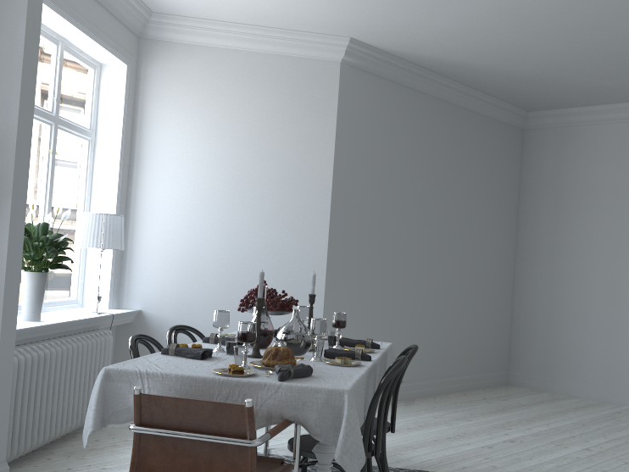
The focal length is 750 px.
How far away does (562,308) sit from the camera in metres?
8.69

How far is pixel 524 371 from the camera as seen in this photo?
896cm

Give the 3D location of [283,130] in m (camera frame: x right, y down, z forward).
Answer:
(-0.27, -0.93, 6.70)

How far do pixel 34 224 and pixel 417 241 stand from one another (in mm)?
3931

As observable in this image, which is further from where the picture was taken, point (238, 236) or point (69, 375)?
point (238, 236)

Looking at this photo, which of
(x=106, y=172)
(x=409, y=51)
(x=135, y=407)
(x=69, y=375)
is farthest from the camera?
(x=409, y=51)

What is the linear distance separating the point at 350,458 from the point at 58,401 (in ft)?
8.90

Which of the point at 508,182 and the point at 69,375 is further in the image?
the point at 508,182

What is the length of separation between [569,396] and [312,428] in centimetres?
631

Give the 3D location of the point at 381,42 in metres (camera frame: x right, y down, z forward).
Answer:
(0.60, -1.74, 6.75)

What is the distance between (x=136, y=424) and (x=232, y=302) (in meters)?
3.78

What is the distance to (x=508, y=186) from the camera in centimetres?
900

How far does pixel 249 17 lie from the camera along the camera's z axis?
6345 millimetres

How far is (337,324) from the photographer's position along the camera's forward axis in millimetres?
4354

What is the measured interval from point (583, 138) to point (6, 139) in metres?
6.70

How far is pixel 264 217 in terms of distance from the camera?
262 inches

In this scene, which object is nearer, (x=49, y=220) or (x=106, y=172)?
(x=49, y=220)

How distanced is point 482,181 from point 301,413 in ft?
19.9

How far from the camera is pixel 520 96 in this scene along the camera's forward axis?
8.30m

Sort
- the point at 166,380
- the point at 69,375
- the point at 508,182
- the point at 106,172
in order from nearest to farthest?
1. the point at 166,380
2. the point at 69,375
3. the point at 106,172
4. the point at 508,182

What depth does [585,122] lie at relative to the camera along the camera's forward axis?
28.3 ft

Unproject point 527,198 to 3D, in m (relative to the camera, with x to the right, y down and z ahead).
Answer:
(2.62, -0.46, 9.11)

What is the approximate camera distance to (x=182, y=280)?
6.54 meters
